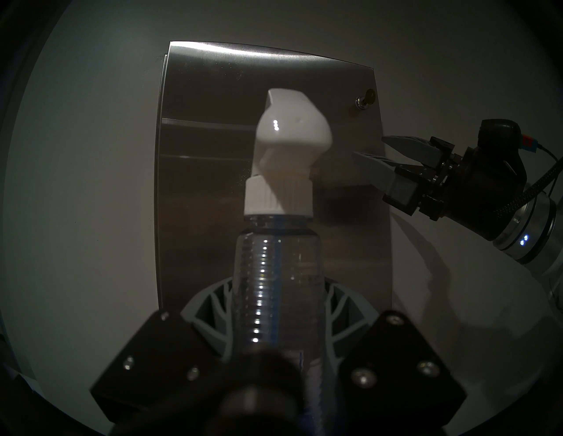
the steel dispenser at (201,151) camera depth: 0.241 meters
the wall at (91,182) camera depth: 0.252 meters
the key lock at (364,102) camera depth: 0.289 meters
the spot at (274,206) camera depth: 0.095 meters
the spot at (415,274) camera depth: 0.380 meters
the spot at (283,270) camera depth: 0.092 meters
